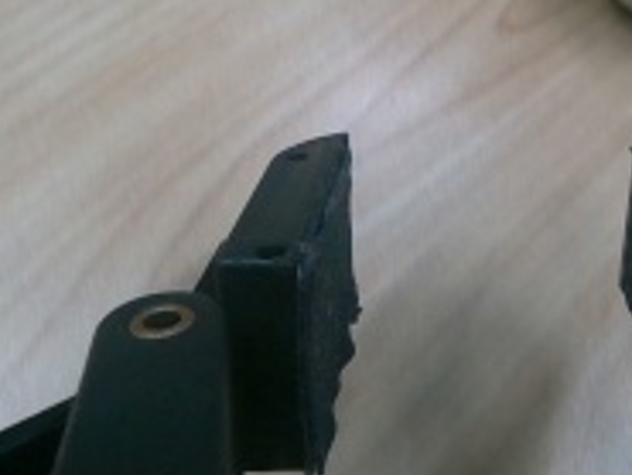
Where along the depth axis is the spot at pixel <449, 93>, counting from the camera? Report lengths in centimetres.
14.0cm
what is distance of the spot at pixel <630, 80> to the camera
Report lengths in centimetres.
14.2cm
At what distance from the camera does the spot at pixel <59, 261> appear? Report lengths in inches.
4.9in
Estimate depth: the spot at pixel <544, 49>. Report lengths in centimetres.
14.6cm
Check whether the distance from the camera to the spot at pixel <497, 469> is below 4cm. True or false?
false
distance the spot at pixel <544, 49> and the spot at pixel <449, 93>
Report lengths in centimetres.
2.4cm
